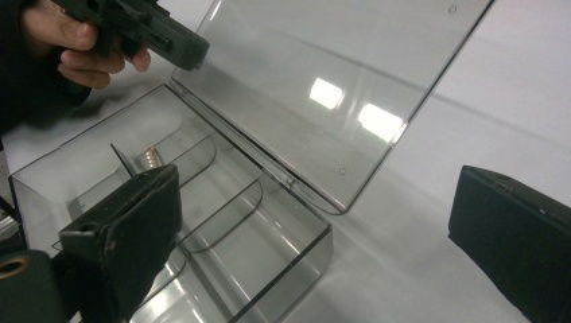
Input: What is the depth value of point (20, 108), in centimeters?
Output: Approximately 29.7 cm.
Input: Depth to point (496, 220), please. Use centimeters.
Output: Somewhere near 7.3 cm.
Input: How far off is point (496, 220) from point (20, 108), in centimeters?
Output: My estimate is 39.9 cm.
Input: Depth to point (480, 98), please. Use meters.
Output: The depth is 0.222 m.
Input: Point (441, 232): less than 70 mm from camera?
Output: No.
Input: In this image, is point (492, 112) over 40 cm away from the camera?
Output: No.
